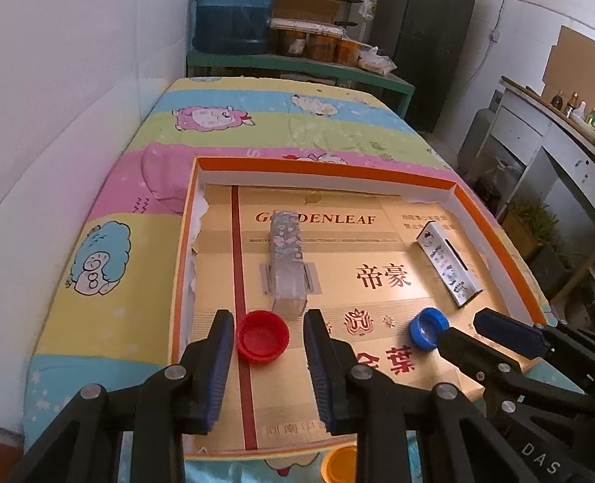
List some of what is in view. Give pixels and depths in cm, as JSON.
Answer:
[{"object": "orange cap", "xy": [340, 470], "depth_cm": 11.3}, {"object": "bedsheet", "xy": [274, 119], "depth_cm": 40.5}]

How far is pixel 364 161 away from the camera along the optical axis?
35.6cm

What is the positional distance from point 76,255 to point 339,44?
40.68 inches

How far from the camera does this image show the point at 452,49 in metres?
1.52

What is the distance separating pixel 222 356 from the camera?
0.09 m

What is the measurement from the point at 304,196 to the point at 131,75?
0.987 ft

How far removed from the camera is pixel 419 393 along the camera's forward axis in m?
0.07

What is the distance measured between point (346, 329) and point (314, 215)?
0.11 meters

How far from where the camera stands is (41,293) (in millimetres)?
140

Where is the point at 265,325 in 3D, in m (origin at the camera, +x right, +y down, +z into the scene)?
(-0.018, 0.050, 0.162)

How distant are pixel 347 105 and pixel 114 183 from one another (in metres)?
0.47

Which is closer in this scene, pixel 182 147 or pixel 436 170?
pixel 182 147

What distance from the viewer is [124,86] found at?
0.28m

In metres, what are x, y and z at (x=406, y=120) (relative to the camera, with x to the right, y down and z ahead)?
(0.858, -0.928, 1.949)

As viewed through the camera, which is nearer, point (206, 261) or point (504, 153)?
point (206, 261)

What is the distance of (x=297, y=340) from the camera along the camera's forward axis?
16.8cm

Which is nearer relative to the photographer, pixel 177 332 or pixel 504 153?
pixel 177 332

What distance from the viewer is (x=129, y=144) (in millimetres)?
307
